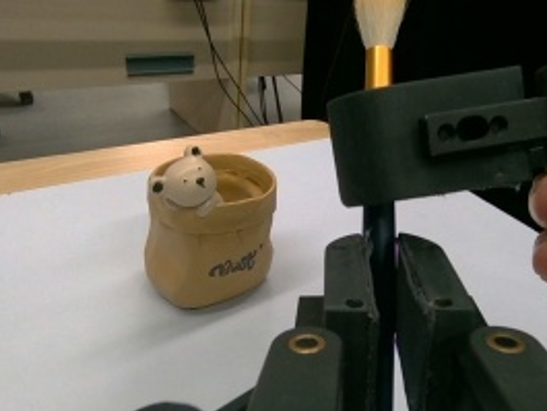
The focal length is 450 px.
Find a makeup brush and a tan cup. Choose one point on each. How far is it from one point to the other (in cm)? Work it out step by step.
Makeup brush: pixel (378, 73), depth ≈ 9.4 cm
Tan cup: pixel (207, 253), depth ≈ 26.5 cm
Gap in the image plane ≈ 9.3 cm
Depth gap = 26.5 − 9.4 = 17.1 cm
Total distance = √(gap in the image plane² + depth gap²) = √(9.3² + 17.1²) = 19.5 cm
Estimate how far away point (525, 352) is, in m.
0.07
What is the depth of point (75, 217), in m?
0.34
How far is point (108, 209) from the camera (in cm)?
36.0
